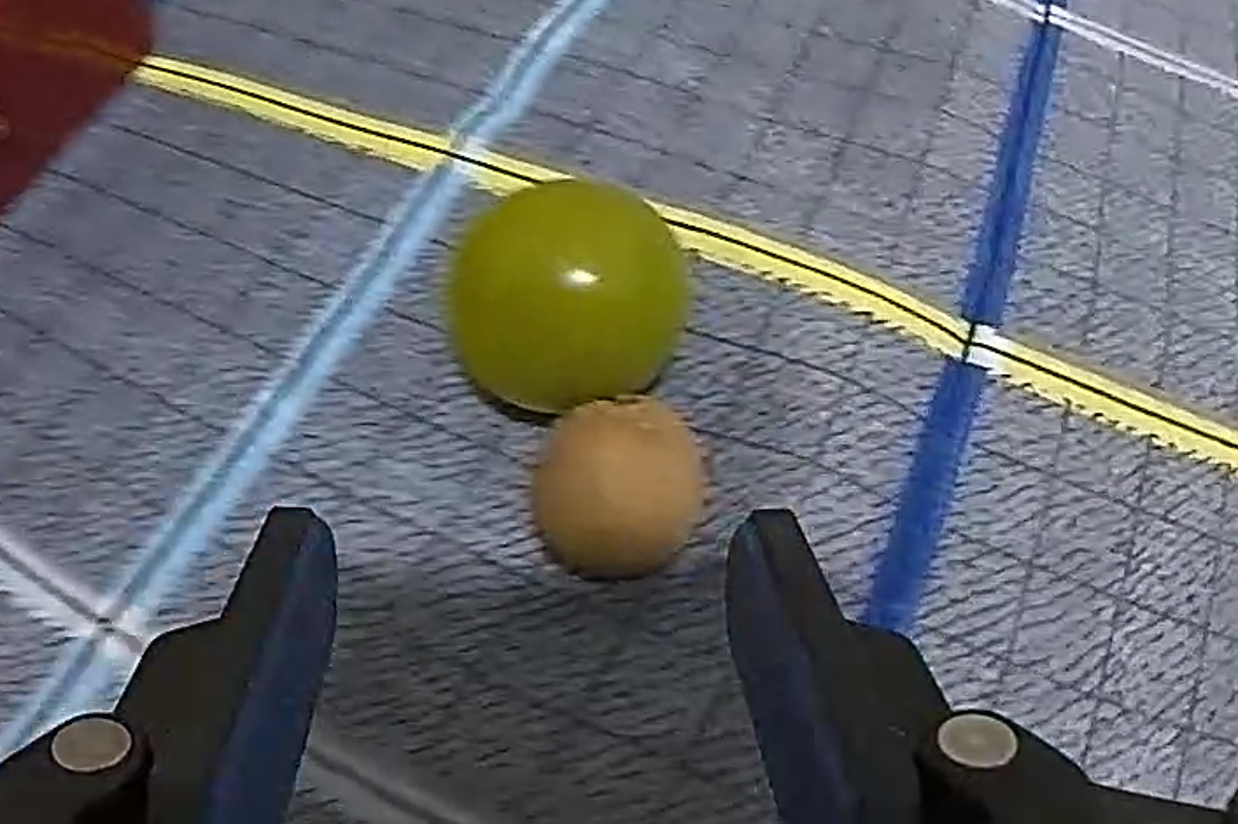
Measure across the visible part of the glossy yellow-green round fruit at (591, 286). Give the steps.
Actual span ~ 3.6 cm
Edge pixels: (449, 325), (686, 262)
Apparent span = sqrt((686 - 449)**2 + (325 - 262)**2) = 245 px
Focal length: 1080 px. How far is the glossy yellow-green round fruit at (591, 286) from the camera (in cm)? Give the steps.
Distance = focal length * actual span / apparent span = 1080 * 3.6 / 245 = 15.9 cm
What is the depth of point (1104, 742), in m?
0.13
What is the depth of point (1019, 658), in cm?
13.7
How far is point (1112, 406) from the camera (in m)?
0.16
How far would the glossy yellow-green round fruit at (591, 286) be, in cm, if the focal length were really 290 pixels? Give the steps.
Distance = focal length * actual span / apparent span = 290 * 3.6 / 245 = 4.3 cm
